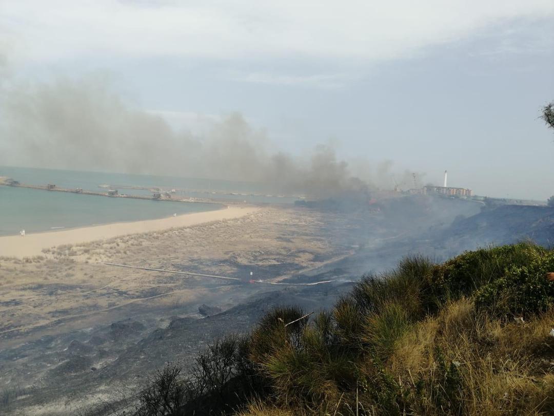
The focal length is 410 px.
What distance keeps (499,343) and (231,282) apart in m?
24.1

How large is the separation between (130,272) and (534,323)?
1083 inches

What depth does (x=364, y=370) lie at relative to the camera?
5.36 metres

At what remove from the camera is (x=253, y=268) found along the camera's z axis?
3259cm

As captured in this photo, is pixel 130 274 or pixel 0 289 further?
pixel 130 274

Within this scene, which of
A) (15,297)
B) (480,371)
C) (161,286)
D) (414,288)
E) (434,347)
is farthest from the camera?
(161,286)

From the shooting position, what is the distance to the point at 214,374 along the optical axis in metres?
9.37

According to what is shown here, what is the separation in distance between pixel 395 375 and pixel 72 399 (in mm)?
9992

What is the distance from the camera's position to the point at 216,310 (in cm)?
2072

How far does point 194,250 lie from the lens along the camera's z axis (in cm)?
3669

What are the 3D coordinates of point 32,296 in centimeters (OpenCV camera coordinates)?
(-1316, 477, 2228)

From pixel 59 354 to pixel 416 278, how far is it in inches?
512

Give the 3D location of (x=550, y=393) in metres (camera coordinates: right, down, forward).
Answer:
(2.43, 1.65, 3.68)

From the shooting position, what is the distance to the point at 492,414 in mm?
3549

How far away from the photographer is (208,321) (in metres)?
17.2

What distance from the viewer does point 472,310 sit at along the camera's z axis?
625cm

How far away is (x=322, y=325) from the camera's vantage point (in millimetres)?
7605

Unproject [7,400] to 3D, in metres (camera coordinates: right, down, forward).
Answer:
(-7.58, 5.41, 11.66)

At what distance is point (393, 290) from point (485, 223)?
41509mm

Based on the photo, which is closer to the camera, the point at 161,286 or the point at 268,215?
the point at 161,286

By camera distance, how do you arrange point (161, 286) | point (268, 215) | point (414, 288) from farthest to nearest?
point (268, 215), point (161, 286), point (414, 288)

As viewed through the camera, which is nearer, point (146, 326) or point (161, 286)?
point (146, 326)

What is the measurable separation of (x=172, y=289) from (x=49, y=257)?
32.8 ft
